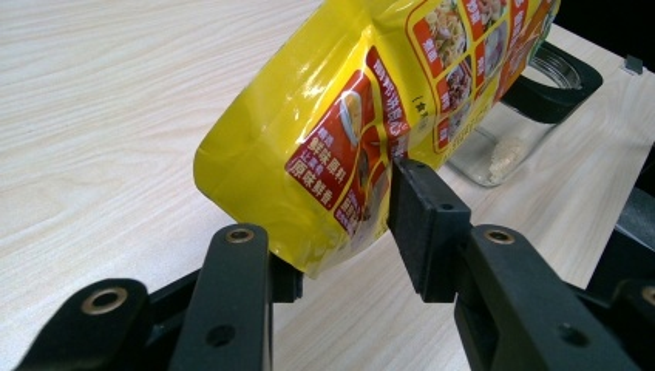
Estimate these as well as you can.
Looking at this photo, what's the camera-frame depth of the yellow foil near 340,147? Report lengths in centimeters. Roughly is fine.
9 centimeters.

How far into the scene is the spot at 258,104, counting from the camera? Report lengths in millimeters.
80 millimeters.

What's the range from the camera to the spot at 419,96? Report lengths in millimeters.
103 millimeters.

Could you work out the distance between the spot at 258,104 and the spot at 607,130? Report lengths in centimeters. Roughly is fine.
39 centimeters.

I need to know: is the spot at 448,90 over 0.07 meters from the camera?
Yes.

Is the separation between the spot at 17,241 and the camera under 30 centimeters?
Yes.

